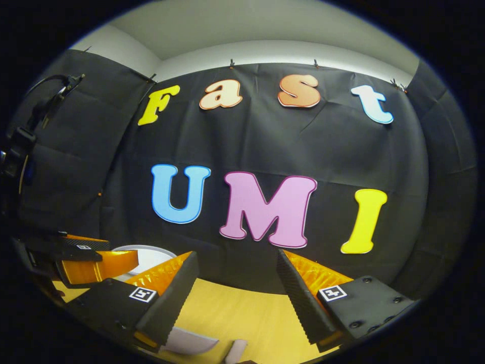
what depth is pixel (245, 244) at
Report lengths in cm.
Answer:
38.4 cm
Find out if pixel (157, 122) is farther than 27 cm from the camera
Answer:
yes
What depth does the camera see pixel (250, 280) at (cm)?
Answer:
37.1 cm
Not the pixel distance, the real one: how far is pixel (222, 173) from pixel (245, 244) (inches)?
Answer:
8.5 in
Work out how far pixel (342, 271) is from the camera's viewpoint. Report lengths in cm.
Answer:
31.6 cm
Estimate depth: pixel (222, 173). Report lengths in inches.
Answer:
16.4 in
